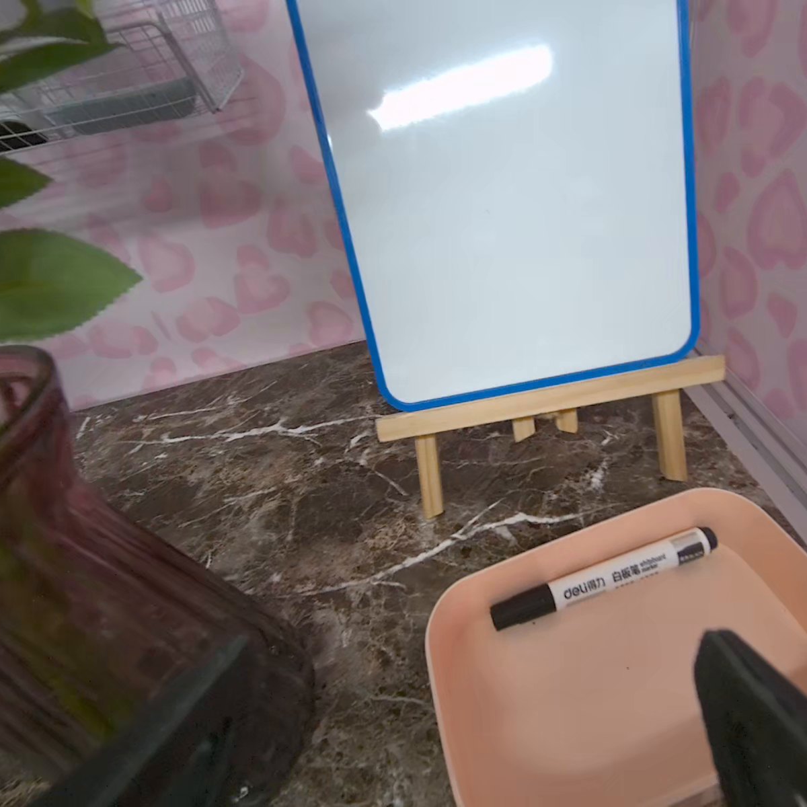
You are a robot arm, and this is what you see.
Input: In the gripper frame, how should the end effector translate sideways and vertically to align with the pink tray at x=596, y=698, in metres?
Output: 0.07 metres to the right and 0.15 metres down
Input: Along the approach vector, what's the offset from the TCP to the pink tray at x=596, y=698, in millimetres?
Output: ~86 millimetres
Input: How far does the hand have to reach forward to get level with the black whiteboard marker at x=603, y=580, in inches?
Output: ~5 inches
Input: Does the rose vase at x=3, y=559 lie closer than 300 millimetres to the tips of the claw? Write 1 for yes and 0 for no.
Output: 1
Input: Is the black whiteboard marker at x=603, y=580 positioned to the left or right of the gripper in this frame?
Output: right
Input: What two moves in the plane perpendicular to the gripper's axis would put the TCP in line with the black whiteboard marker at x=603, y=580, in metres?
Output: 0.08 metres to the right and 0.12 metres down
